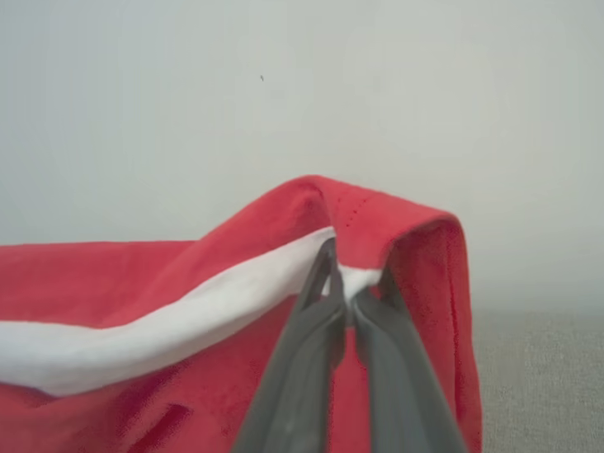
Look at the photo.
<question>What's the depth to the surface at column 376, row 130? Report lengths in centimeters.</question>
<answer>49.4</answer>
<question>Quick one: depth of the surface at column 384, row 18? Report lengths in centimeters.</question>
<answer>44.1</answer>
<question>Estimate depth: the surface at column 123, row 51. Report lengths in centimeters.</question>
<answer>63.9</answer>
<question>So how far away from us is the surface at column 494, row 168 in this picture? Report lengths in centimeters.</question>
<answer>44.1</answer>
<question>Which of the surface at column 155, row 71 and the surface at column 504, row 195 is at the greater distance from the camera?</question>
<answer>surface at column 155, row 71</answer>
